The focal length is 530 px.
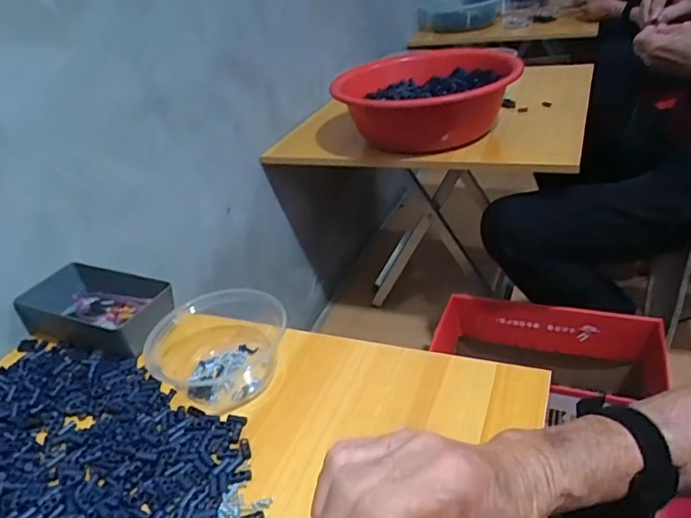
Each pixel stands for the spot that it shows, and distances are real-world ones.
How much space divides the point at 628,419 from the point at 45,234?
2.158 feet

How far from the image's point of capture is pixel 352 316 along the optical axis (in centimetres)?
136.8

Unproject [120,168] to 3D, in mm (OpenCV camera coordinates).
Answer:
(-327, -131, 774)

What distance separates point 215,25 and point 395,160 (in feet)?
1.257

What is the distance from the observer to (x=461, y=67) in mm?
1060

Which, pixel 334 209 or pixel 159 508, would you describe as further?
pixel 334 209

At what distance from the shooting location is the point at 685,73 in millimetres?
844

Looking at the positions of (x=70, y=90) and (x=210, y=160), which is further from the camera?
(x=210, y=160)

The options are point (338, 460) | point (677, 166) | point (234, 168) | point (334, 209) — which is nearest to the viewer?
point (338, 460)

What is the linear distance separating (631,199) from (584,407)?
655 millimetres

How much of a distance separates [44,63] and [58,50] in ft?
0.084

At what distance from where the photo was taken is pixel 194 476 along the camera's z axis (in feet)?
1.459

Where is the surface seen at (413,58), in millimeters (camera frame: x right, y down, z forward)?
(143, -425, 1130)

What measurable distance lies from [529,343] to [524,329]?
0.102ft

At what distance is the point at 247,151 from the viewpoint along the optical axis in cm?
105.1

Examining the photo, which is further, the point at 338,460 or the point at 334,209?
the point at 334,209

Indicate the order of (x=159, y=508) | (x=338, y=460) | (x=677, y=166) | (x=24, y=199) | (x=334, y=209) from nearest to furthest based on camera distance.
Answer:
(x=338, y=460) → (x=159, y=508) → (x=24, y=199) → (x=677, y=166) → (x=334, y=209)

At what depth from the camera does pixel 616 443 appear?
1.067 ft

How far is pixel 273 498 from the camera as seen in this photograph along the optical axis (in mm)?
421

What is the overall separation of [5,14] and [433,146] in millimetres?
665

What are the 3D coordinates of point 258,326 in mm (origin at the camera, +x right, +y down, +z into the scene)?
(-99, 77, 607)

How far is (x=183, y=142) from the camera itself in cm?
89.2

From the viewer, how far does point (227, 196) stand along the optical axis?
102.0 centimetres
